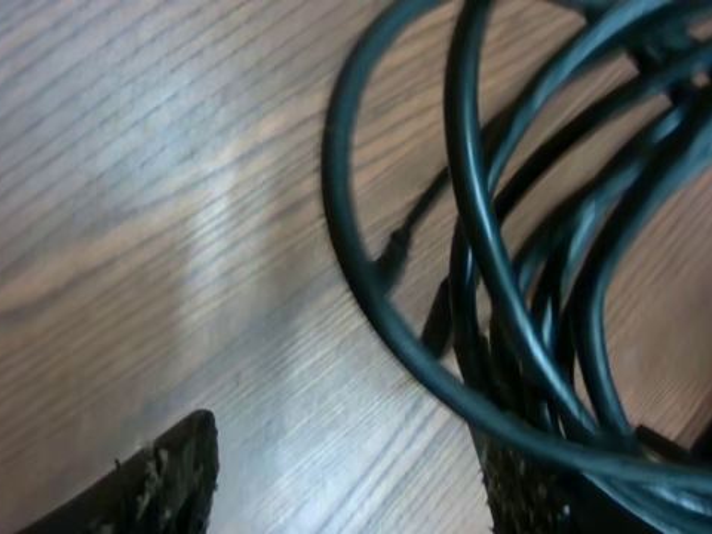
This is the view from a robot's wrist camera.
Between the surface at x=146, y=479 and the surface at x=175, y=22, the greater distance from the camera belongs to the surface at x=175, y=22.
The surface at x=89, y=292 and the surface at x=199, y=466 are fourteen centimetres apart.
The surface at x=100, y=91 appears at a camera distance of nineteen centimetres.
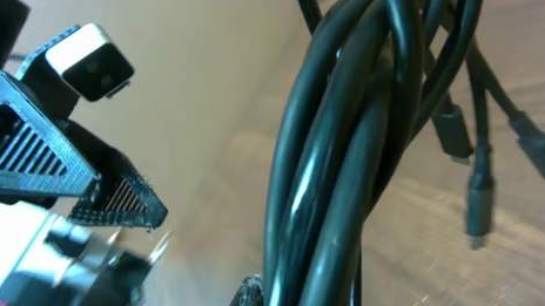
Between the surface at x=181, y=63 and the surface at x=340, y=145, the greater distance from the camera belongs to the surface at x=181, y=63.
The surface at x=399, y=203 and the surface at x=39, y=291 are three hundred sixty-four centimetres apart.
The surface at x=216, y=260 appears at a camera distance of sixty-three centimetres.
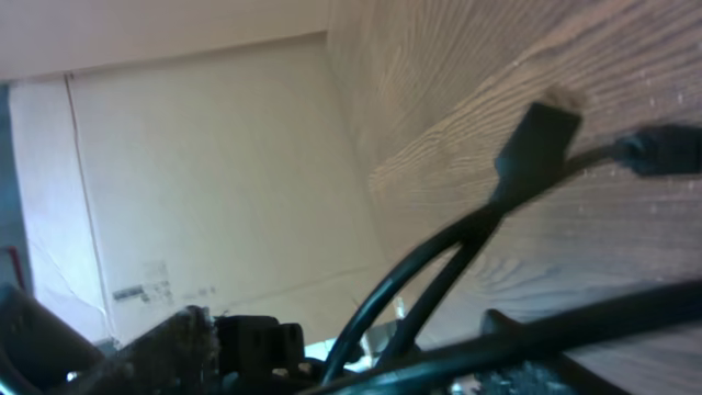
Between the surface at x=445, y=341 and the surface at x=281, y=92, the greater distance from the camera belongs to the surface at x=281, y=92.
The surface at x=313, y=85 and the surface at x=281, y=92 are nine centimetres apart.
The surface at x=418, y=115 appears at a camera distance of forty-seven centimetres.
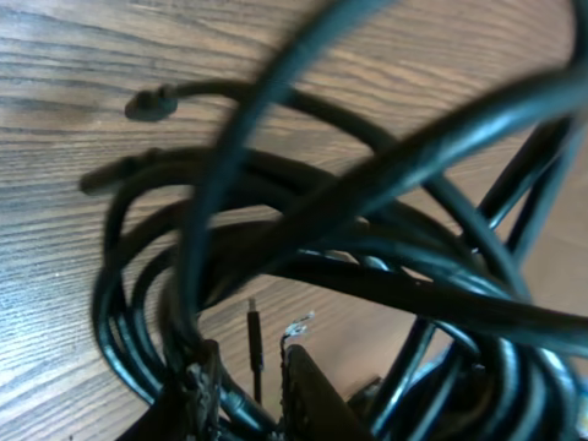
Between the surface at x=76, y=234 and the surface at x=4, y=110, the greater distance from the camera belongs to the surface at x=76, y=234.
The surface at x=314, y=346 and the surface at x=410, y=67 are twenty-five centimetres apart.
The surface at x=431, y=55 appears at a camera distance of thirty-four centimetres.
